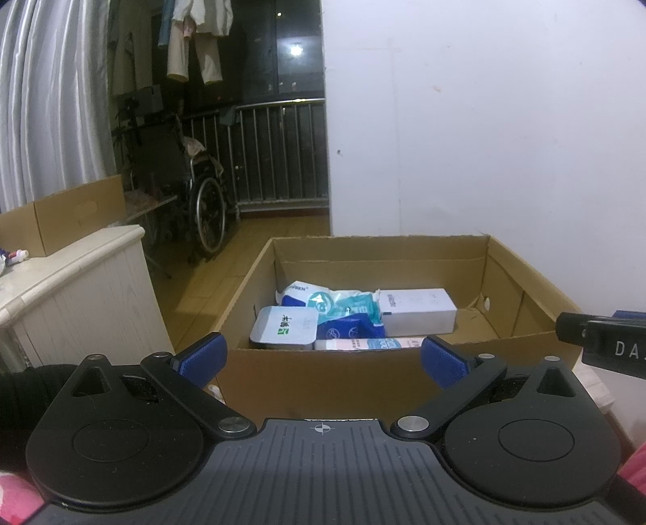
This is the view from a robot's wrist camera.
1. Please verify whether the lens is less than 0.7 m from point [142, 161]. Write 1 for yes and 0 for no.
0
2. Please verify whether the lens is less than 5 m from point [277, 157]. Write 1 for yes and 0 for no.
1
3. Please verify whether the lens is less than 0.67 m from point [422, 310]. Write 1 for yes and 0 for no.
1
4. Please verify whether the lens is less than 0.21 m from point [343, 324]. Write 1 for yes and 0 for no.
0
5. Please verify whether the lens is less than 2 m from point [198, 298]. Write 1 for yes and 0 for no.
1
